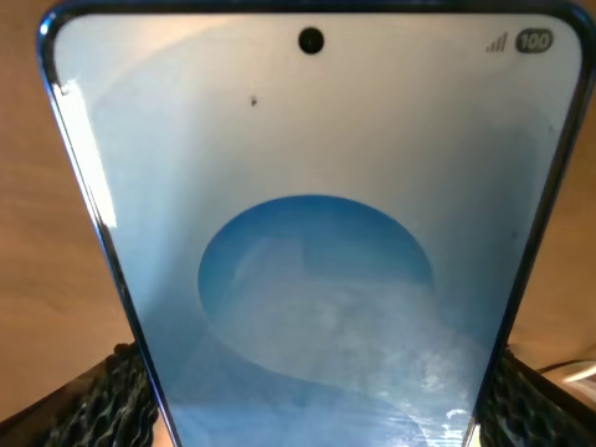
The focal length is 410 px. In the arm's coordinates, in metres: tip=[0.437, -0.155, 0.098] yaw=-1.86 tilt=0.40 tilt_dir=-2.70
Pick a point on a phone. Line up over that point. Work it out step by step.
Phone: pixel (319, 144)
Spot straight below the gripper: (323, 367)
Error right in the picture ≈ 0.002 m
Error up in the picture ≈ 0.056 m
Picture right, in the arm's axes = (cos(yaw), sin(yaw)) = (cos(-1.86), sin(-1.86)) = (-0.285, -0.958)
Picture up, in the arm's axes = (-sin(yaw), cos(yaw)) = (0.958, -0.285)
Move = error right × picture right + error up × picture up = 0.002 × (-0.285, -0.958) + 0.056 × (0.958, -0.285) = (0.053, -0.018) m
Target = tip + move = (0.437, -0.155) + (0.053, -0.018) = (0.490, -0.173) m
Length of the move = √(0.053² + (-0.018)²) = 0.056 m
Lined up already (within 0.02 m)? 0.056 ≥ 0.02, so no
